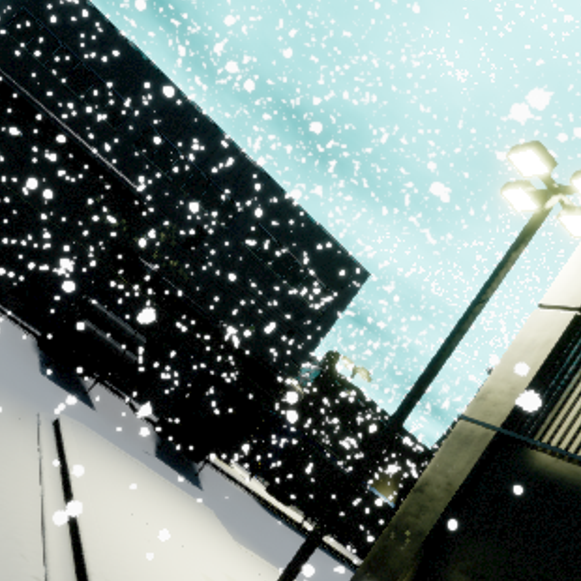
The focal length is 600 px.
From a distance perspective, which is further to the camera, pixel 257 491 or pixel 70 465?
pixel 257 491

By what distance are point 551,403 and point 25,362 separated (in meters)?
16.7

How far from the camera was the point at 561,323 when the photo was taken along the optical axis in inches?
414

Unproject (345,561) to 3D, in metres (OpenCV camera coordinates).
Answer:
(3.10, 15.62, 33.51)

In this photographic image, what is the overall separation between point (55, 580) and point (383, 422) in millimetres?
47369

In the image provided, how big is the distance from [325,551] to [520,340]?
2416 centimetres

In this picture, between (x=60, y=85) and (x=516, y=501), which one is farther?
(x=60, y=85)

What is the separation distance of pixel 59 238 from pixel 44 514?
25496 mm

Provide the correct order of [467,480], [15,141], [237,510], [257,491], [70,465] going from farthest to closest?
[257,491] → [15,141] → [237,510] → [70,465] → [467,480]

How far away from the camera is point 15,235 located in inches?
1198

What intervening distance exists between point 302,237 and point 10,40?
18.6 meters

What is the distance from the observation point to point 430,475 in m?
10.3

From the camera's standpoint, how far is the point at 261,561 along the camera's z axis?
14703mm

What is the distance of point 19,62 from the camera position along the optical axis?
30.3 meters

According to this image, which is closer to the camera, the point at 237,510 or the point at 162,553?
the point at 162,553

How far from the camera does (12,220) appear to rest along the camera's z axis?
100 ft

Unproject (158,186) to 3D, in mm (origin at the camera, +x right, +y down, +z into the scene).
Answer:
(-7395, -5622, 33307)

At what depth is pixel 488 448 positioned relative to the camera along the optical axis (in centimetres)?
978

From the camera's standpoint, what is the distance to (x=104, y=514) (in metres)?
9.22

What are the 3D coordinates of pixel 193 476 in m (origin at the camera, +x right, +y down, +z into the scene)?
(-3.81, 7.33, 22.71)

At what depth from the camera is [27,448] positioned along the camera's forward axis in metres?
10.7

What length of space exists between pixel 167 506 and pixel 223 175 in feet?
80.8

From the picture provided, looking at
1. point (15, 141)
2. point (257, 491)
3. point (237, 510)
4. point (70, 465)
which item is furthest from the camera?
point (257, 491)
